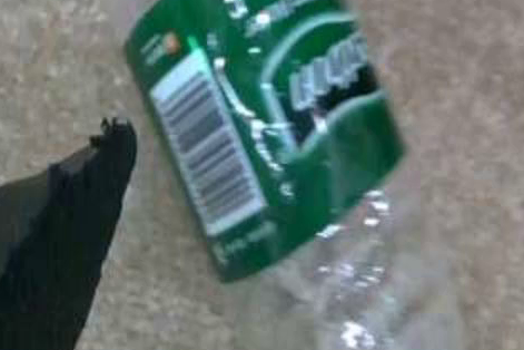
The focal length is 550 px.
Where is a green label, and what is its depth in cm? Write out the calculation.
Location: (248, 58)
Endpoints: (166, 140), (367, 52)
Size in pixels = sqrt((367 - 166)^2 + (140 - 52)^2) = 219 px
True size: about 5.4 cm
Distance = focal length * true size / size in pixels = 550 * 5.4 / 219 = 13.6 cm
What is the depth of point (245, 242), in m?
0.13
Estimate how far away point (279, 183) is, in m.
0.13
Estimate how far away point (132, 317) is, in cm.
16.9
